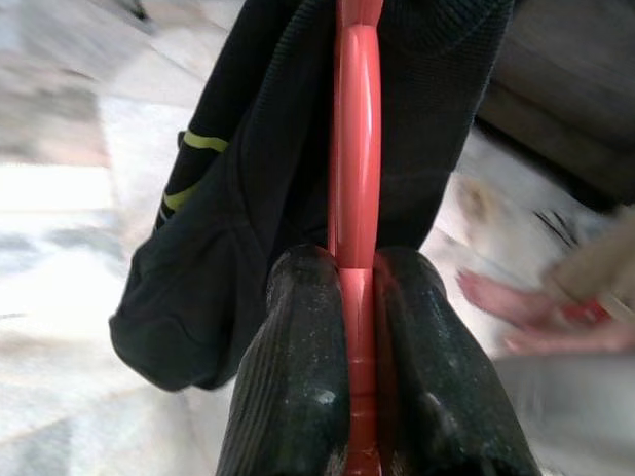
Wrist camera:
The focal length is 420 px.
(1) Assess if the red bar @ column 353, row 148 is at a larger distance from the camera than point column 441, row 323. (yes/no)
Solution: yes
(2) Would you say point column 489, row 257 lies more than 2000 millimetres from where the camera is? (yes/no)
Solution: no
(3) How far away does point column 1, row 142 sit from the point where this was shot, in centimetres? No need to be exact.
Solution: Estimated at 83 centimetres.
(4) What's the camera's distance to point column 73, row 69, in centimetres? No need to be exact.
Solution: Approximately 97 centimetres.
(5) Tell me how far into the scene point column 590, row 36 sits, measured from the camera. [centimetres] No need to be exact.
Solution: Roughly 98 centimetres.
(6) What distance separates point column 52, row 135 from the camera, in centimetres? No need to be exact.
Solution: Somewhere near 87 centimetres.
